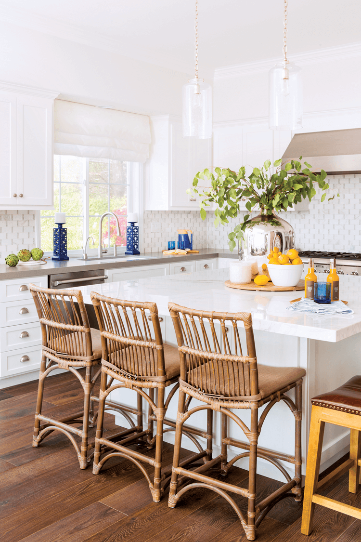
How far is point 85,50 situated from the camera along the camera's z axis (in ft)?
15.0

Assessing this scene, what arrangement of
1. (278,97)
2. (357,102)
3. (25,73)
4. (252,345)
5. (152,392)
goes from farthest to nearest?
(357,102) → (25,73) → (152,392) → (278,97) → (252,345)

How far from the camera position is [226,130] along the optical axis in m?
5.88

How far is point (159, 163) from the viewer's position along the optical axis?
566 centimetres

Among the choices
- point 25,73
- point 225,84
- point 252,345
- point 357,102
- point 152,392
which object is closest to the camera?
point 252,345

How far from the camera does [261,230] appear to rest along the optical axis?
311 cm

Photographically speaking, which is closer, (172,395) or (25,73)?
(172,395)

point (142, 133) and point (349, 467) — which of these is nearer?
point (349, 467)

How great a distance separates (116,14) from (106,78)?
771 millimetres

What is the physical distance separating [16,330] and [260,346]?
2184mm

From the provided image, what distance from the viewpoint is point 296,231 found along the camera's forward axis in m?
5.77

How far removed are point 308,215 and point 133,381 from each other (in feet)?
12.6

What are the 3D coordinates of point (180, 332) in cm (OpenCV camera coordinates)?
(0, 26, 216)

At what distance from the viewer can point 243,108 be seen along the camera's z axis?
5.73 meters

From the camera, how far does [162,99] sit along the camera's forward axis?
5398 mm

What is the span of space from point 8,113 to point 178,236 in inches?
96.8

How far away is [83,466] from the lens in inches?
105

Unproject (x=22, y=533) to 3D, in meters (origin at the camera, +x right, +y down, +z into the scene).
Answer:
(-0.65, 1.08, 2.11)

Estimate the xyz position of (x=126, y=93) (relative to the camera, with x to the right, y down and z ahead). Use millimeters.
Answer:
(-523, -1727, 5004)

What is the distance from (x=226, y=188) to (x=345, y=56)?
9.24ft

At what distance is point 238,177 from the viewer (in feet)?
9.95

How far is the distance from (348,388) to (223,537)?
2.62 ft

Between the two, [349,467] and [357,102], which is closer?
[349,467]
